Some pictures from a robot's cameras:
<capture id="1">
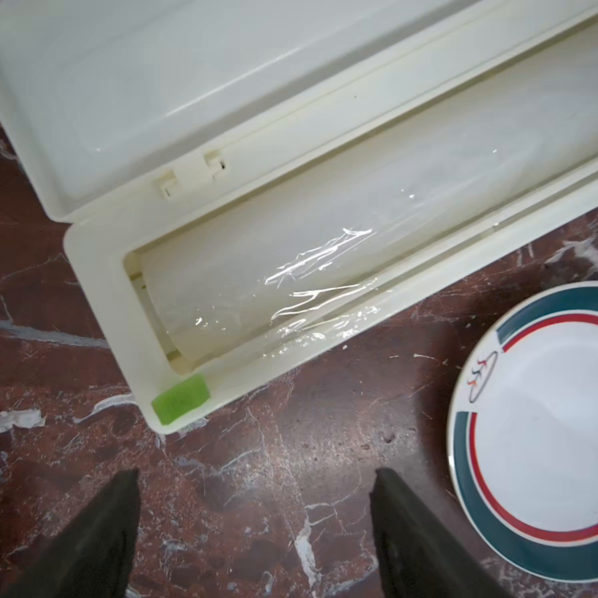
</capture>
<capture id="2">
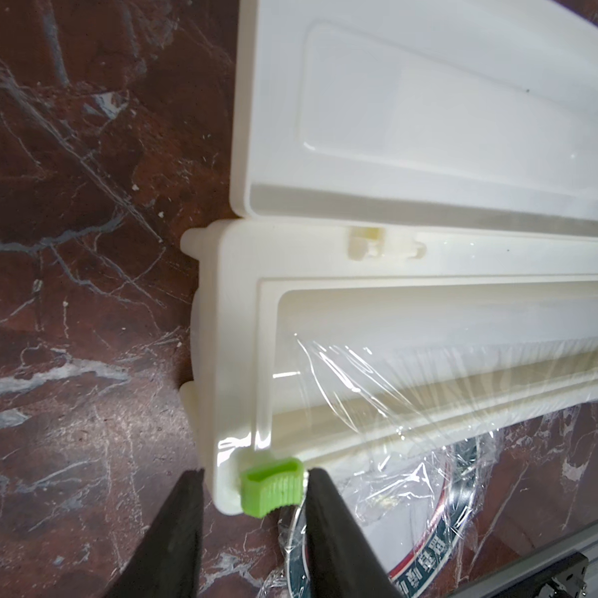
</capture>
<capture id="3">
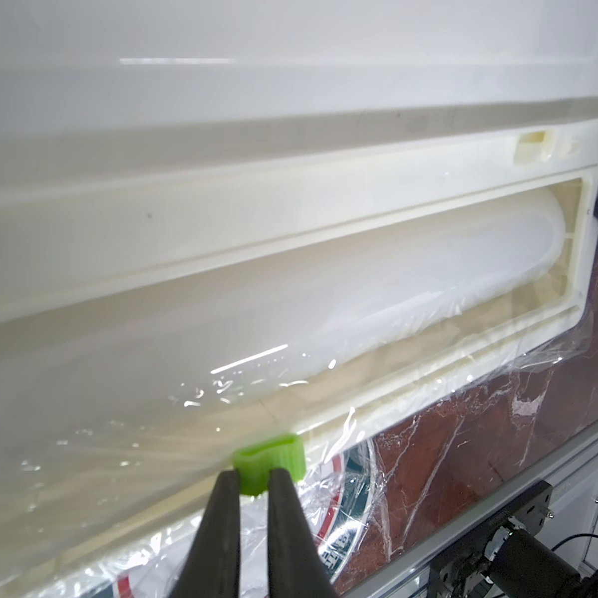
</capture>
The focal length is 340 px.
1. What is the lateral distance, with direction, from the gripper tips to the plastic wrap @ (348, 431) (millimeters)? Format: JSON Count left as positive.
{"left_mm": -32}
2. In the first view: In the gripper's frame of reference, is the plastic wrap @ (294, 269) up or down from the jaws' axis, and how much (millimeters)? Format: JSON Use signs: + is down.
{"down_mm": -33}
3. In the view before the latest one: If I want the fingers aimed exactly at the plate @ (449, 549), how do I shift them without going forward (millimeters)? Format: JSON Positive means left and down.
{"left_mm": -171, "down_mm": 226}
